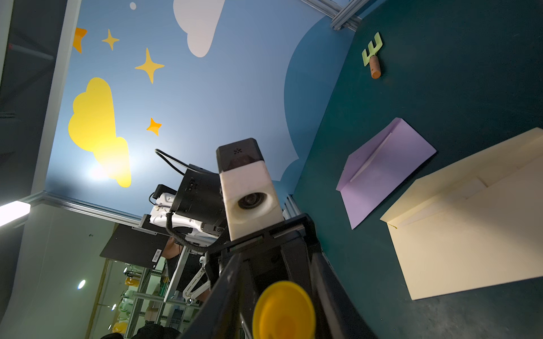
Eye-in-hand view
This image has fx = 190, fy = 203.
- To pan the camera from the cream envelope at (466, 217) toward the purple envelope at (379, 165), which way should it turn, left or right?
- Left
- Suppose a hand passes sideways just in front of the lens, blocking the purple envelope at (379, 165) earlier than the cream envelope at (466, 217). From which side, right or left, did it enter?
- Left
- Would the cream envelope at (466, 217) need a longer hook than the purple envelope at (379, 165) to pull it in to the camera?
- No
